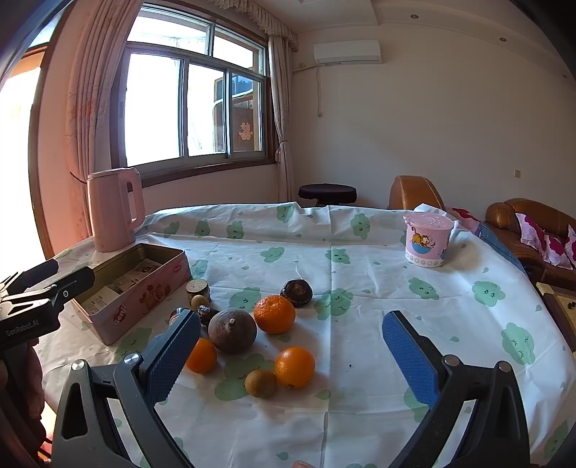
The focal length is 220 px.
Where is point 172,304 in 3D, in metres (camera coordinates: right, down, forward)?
(-0.171, 0.082, 0.281)

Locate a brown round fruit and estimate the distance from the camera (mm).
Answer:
(232, 330), 192 mm

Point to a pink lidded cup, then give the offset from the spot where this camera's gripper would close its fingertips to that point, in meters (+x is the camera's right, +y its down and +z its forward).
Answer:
(427, 243), offset (0.245, -0.045, 0.212)

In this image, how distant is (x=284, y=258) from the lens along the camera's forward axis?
410 mm

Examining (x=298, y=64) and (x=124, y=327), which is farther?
(x=298, y=64)

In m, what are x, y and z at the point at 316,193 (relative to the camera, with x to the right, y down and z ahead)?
(0.249, -0.531, 2.088)

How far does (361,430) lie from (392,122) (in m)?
2.609

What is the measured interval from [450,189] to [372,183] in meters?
0.947

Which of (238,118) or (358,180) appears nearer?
(238,118)

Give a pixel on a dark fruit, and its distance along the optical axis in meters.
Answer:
[296,292], 0.281 meters

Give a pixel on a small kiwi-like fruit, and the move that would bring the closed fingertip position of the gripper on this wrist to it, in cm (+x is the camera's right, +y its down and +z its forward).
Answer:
(261, 383), offset (-2.5, 7.5, 2.7)

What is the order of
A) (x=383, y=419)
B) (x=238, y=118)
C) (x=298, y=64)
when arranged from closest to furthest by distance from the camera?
1. (x=383, y=419)
2. (x=238, y=118)
3. (x=298, y=64)

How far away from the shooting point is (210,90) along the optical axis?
150.4cm

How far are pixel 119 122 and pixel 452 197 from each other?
3026 millimetres

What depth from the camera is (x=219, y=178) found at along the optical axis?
174.5cm

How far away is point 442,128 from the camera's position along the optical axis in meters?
1.706

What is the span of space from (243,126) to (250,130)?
14.1cm

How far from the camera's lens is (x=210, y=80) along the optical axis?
1.456 meters

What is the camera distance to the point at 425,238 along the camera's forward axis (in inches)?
13.44

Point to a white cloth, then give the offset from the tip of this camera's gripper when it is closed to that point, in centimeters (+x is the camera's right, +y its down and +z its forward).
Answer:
[360, 259], offset (13.0, -1.5, 27.0)

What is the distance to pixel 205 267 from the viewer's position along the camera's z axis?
370mm

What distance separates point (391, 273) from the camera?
1.154 feet
